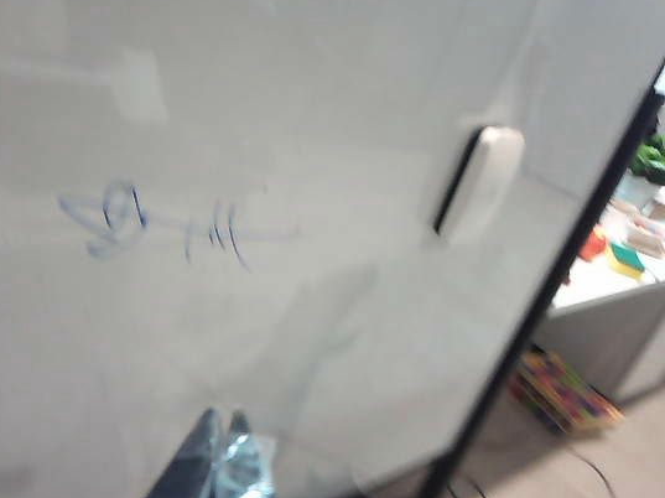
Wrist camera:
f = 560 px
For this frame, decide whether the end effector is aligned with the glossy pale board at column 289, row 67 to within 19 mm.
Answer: Nope
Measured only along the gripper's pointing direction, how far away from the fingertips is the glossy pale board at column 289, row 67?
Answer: 332 mm
